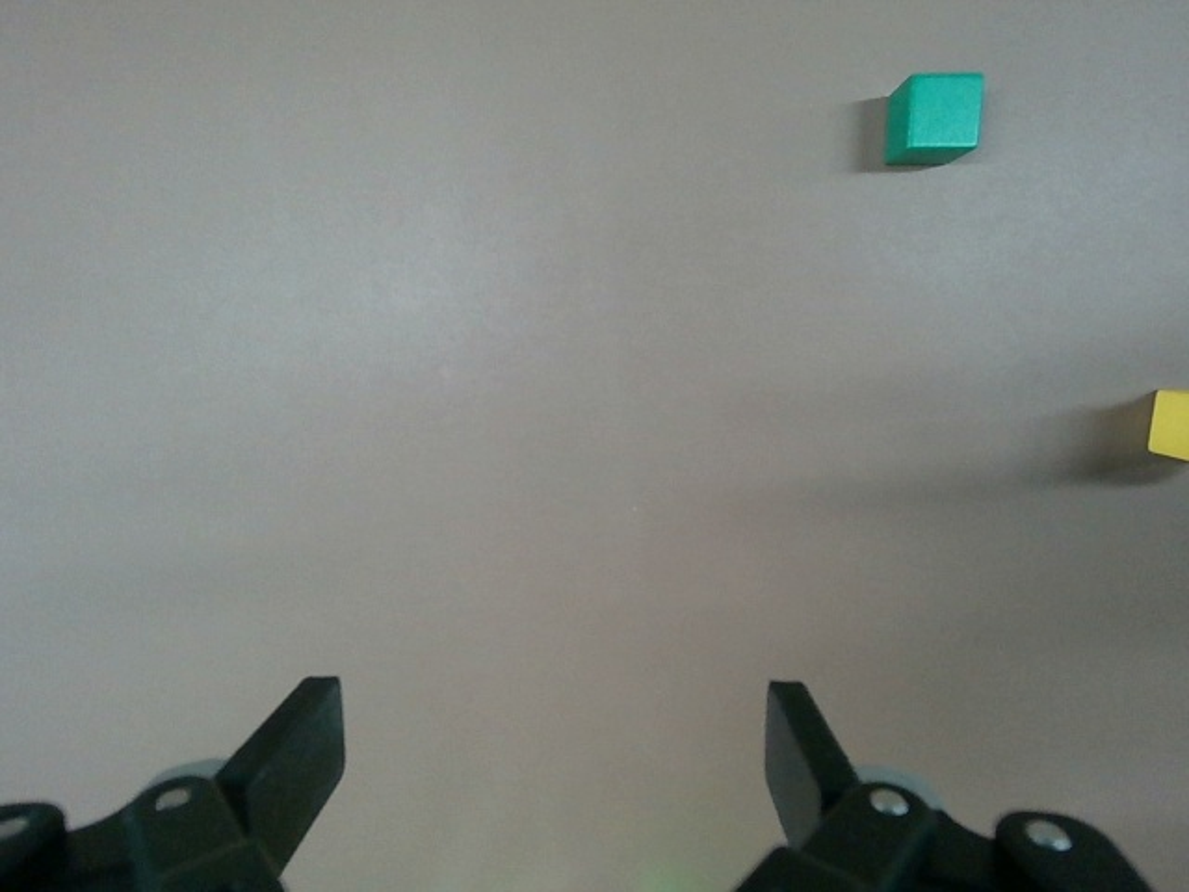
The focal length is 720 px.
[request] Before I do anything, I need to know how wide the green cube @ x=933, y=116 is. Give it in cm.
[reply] 6.3 centimetres
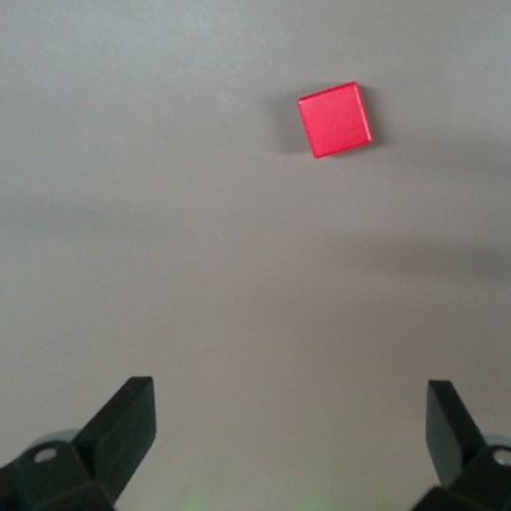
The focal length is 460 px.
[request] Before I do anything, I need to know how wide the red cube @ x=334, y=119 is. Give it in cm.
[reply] 5.2 centimetres
